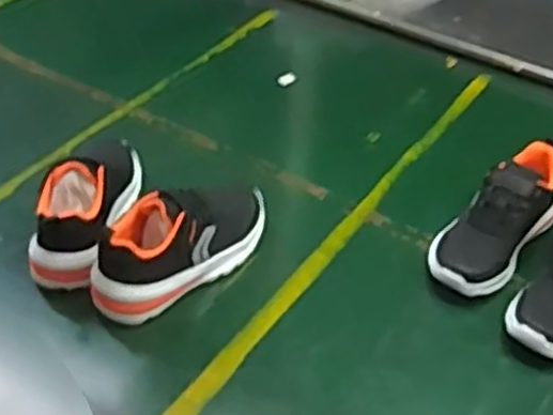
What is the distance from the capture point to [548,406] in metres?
0.721

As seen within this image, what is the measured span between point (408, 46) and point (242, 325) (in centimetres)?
61.6

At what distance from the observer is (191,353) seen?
75.3 centimetres

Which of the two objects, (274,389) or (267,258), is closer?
(274,389)

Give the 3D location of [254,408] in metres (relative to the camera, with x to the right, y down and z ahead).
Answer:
(-0.021, 0.183, 0.707)

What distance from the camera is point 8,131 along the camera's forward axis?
102.6 cm

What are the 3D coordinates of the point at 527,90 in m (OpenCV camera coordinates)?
(0.362, -0.169, 1.111)

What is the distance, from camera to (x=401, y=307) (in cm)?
80.6

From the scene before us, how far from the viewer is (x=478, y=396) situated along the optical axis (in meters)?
0.731

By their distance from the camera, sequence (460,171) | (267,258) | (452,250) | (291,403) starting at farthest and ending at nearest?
1. (460,171)
2. (267,258)
3. (452,250)
4. (291,403)

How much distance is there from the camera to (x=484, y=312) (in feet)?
2.617

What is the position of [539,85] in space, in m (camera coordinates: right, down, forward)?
(0.381, -0.177, 1.115)

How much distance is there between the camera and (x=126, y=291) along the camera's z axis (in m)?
0.750

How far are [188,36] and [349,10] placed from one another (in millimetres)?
265

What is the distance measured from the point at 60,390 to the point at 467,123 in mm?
655

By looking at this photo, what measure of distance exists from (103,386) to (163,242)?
145 millimetres

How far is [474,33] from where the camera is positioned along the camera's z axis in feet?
3.853

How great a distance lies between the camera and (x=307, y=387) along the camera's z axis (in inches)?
28.51

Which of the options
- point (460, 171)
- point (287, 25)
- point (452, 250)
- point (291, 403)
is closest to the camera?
point (291, 403)

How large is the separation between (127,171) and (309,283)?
250mm

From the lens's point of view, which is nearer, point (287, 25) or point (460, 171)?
point (460, 171)

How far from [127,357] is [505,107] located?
65.0cm

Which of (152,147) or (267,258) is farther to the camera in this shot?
(152,147)
